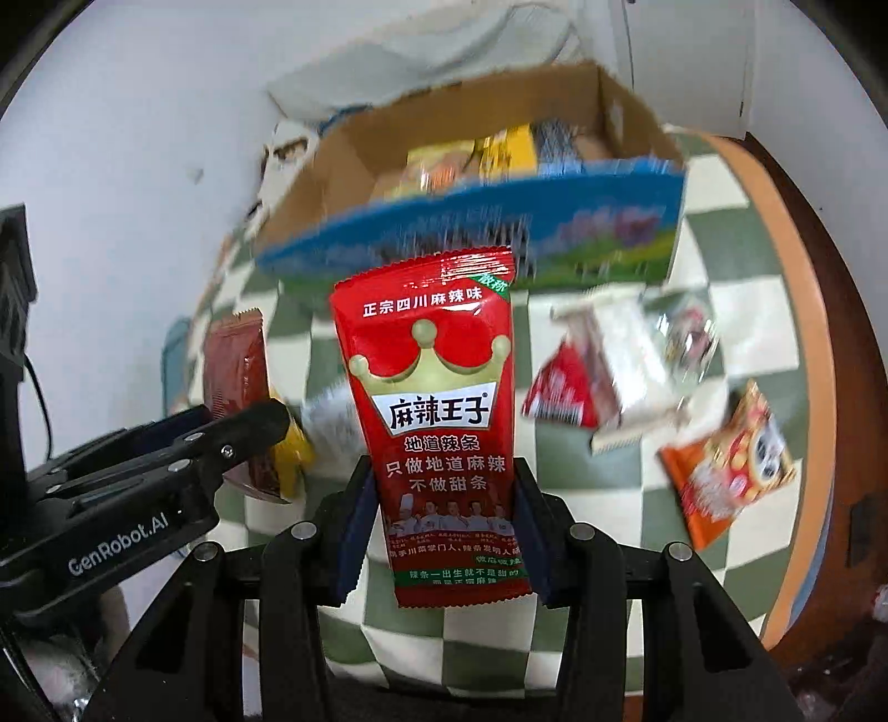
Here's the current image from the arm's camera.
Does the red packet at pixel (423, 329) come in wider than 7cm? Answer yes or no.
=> No
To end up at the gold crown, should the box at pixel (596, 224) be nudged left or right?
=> Left
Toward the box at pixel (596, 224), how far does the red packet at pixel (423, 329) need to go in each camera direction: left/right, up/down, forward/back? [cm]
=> 11.1cm right, then 9.4cm up, then 11.2cm forward
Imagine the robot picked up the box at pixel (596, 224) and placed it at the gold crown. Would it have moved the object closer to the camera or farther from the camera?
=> Closer
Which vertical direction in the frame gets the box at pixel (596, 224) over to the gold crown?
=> Down
